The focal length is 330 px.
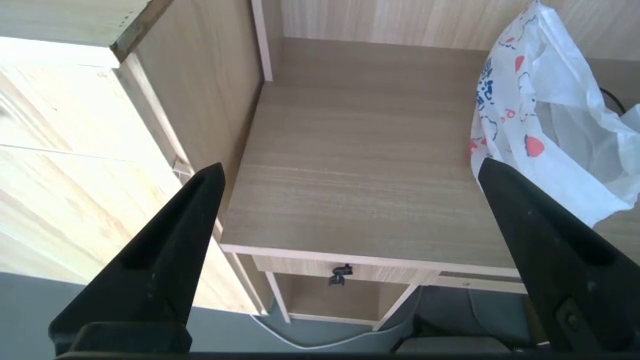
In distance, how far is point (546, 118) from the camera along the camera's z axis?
22.10 inches

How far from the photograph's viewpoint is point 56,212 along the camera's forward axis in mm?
513

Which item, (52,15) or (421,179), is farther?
(421,179)

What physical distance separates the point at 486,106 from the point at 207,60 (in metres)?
0.39

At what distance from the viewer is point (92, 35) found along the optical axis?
24.7 cm

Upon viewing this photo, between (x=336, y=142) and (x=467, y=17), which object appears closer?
(x=336, y=142)

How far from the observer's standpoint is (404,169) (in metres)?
0.50

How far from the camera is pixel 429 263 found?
423 millimetres

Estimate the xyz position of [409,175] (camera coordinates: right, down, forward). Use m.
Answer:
(0.135, -0.017, 0.496)

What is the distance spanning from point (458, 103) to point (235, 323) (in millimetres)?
878

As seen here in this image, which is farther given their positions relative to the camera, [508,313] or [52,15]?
[508,313]

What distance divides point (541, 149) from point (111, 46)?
17.89 inches

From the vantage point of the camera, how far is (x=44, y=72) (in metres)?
0.27

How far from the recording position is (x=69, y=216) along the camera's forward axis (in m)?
0.52

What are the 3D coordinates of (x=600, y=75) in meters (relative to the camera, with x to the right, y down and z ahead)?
(0.545, -0.216, 0.640)

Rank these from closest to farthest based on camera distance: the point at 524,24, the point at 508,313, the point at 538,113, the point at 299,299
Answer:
the point at 524,24 < the point at 538,113 < the point at 299,299 < the point at 508,313

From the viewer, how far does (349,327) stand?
102.8 centimetres

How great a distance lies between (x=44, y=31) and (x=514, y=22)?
59.4cm

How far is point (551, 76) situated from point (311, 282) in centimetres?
76.0

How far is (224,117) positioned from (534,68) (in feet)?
1.67

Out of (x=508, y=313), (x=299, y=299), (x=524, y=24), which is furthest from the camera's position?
(x=508, y=313)

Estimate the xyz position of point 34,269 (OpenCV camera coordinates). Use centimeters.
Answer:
(-77.7, 22.5, 91.1)

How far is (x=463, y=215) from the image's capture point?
0.46 metres
